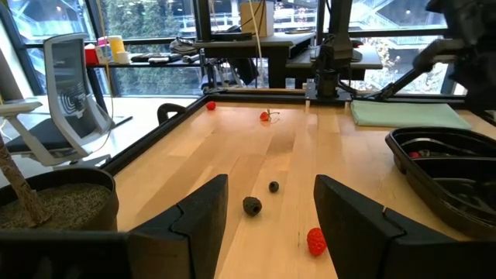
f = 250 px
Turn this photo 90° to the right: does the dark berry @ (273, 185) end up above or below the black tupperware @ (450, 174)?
Above

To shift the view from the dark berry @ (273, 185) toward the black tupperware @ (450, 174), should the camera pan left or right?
Right

